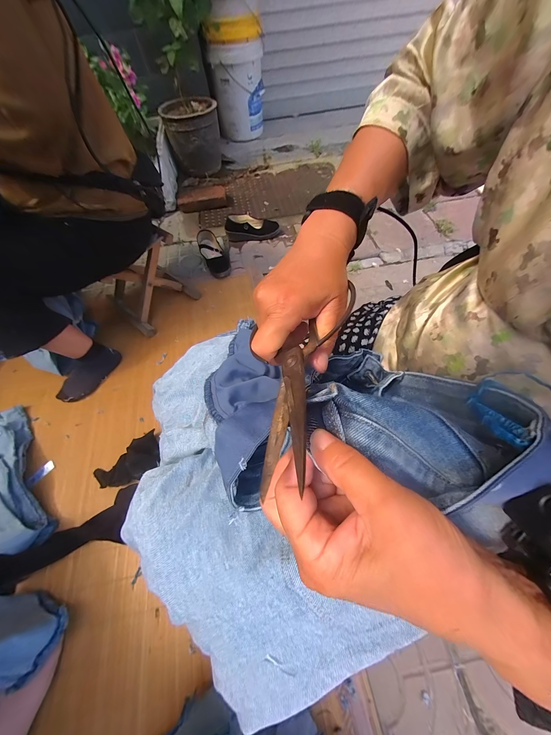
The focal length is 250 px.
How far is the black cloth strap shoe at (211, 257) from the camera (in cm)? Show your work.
Edge pixels: (203, 229), (225, 277)
True size parallel to the image plane ≈ 21.1 cm
Size in pixels = sqrt((225 - 203)^2 + (277 - 229)^2) = 53 px
Depth = focal length * true size / size in pixels = 250 * 21.1 / 53 = 99.5 cm
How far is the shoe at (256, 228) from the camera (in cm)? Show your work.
Edge pixels: (224, 229), (280, 227)
True size parallel to the image plane ≈ 24.0 cm
Size in pixels = sqrt((280 - 224)^2 + (229 - 227)^2) = 56 px
Depth = focal length * true size / size in pixels = 250 * 24.0 / 56 = 107.1 cm
